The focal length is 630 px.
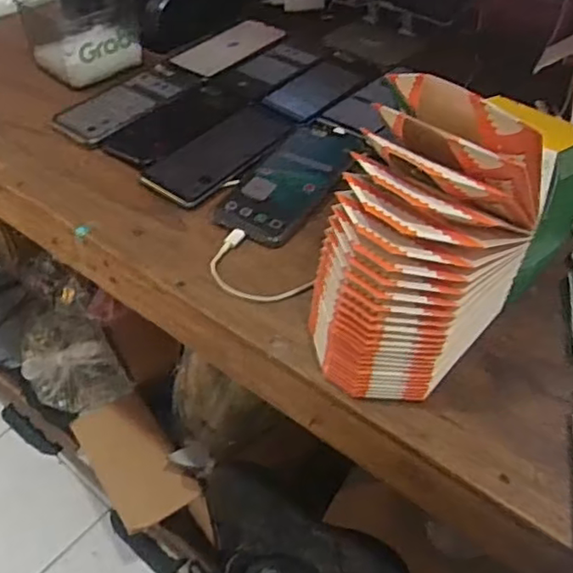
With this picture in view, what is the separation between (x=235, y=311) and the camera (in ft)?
1.695

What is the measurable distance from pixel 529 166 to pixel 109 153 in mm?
440

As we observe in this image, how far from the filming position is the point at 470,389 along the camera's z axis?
1.526 feet

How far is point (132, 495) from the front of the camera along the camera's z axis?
89.2cm

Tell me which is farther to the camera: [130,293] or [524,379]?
[130,293]

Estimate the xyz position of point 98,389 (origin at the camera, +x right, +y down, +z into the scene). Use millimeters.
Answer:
(-343, 187, 1150)

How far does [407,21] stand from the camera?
0.846 meters

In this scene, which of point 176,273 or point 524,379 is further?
point 176,273

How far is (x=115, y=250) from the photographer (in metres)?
0.568

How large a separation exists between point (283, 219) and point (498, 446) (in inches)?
10.45

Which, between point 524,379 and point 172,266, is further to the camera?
point 172,266

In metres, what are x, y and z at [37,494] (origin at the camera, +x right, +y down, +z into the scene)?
(-0.489, 0.408, 1.240)

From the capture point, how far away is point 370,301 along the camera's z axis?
401 mm

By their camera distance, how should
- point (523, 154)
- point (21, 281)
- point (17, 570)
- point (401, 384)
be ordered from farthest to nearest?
point (21, 281) → point (17, 570) → point (401, 384) → point (523, 154)

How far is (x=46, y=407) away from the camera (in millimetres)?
1190

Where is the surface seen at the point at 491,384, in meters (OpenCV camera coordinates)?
(0.152, 0.073, 0.467)

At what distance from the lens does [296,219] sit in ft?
1.867

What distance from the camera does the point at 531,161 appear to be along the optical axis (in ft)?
1.242

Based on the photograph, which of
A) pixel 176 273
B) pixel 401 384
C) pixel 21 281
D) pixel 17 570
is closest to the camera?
pixel 401 384

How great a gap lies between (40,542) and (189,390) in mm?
507

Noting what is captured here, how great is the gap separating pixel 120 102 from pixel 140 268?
25.9 cm

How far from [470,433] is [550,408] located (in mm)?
61

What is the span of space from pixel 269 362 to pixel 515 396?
184mm
